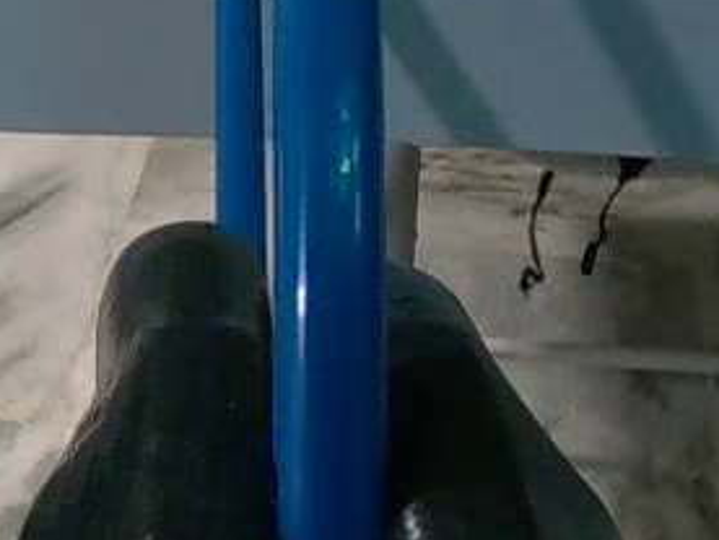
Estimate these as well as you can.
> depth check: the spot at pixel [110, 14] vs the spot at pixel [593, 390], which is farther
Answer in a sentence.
Of the spot at pixel [110, 14] and the spot at pixel [593, 390], the more remote from the camera is the spot at pixel [593, 390].
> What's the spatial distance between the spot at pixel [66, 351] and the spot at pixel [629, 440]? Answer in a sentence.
The spot at pixel [66, 351] and the spot at pixel [629, 440] sit about 58.3 cm from each other.
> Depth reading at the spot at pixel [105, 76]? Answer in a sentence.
The camera sees the spot at pixel [105, 76] at a depth of 22.0 cm.
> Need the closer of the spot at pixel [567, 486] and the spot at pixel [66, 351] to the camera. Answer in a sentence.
Of the two, the spot at pixel [567, 486] and the spot at pixel [66, 351], the one nearest the camera is the spot at pixel [567, 486].
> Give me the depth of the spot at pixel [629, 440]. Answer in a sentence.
The spot at pixel [629, 440] is at a depth of 102.5 cm.
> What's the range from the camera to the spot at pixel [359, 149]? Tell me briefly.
The depth of the spot at pixel [359, 149] is 6.2 cm.
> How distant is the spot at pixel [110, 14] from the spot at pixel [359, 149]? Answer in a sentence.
distance from the spot at pixel [359, 149] to the spot at pixel [110, 14] is roughly 16.5 cm
